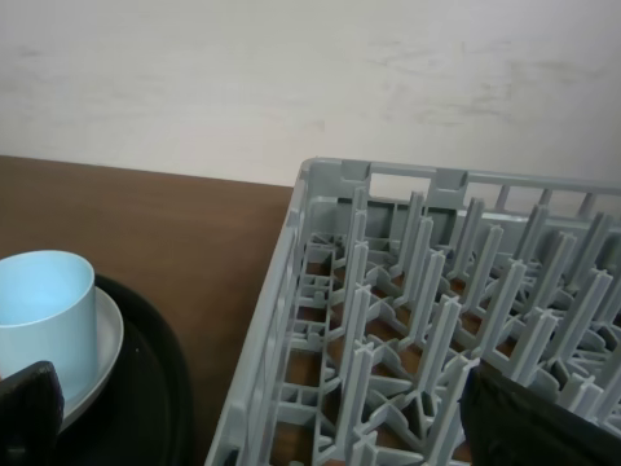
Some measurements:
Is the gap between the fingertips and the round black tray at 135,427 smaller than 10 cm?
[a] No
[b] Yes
[a] No
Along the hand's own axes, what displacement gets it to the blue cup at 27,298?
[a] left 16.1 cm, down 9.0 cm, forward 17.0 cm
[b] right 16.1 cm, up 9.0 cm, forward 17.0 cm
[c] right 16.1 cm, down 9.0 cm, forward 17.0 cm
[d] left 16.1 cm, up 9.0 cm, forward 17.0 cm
[a] left 16.1 cm, down 9.0 cm, forward 17.0 cm
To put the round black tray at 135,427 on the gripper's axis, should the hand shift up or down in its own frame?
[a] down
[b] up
[a] down
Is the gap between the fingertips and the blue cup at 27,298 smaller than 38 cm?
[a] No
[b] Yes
[b] Yes
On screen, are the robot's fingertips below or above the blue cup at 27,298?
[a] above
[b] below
[b] below
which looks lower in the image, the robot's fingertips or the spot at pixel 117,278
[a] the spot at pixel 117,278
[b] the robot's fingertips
[b] the robot's fingertips
